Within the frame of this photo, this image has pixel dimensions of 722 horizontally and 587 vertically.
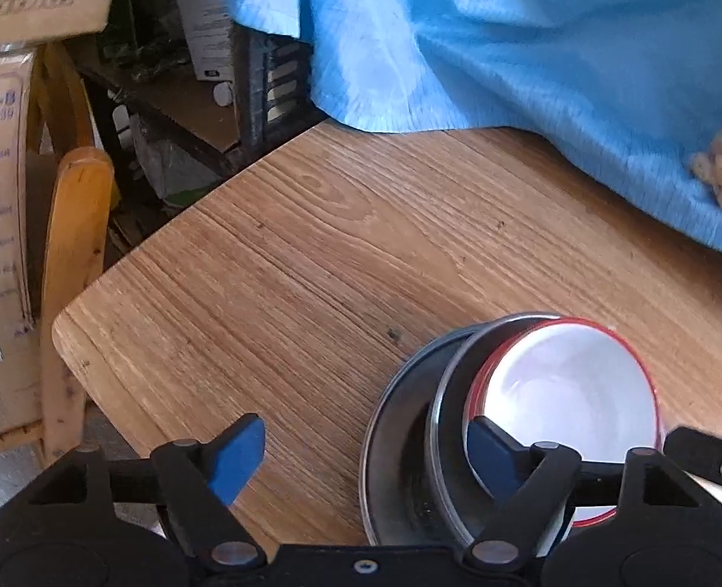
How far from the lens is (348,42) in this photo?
0.280m

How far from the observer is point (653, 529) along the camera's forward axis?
55mm

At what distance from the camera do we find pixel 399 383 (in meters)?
0.203

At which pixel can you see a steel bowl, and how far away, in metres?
[444, 408], 0.171 metres

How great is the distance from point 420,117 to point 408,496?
30.7 cm

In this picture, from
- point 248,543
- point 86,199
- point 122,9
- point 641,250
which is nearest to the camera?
point 248,543

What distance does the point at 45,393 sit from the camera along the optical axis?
0.404m

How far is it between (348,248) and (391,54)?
0.170 metres

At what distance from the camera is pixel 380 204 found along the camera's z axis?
0.310 metres

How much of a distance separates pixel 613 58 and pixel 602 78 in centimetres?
2.3

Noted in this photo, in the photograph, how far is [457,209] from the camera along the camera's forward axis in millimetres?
318

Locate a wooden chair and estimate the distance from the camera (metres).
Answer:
(75,264), 0.313 metres

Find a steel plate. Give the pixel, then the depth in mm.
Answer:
(394,443), 187 mm

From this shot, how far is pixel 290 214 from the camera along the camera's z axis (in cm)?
29.5

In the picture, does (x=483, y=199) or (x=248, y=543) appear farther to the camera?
(x=483, y=199)

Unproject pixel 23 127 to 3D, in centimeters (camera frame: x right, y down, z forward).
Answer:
(-23.6, -12.0, 23.0)

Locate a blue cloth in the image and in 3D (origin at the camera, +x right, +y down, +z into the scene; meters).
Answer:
[510,26], at (0.127, -0.232, 0.318)

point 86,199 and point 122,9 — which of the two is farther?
point 122,9

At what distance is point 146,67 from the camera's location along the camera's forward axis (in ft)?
1.438

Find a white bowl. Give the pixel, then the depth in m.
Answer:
(569,396), 0.167 m

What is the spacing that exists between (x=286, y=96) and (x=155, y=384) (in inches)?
10.27

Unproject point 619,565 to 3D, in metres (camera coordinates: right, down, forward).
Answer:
(0.038, 0.039, 0.048)

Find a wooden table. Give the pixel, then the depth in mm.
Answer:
[302,240], 284 mm
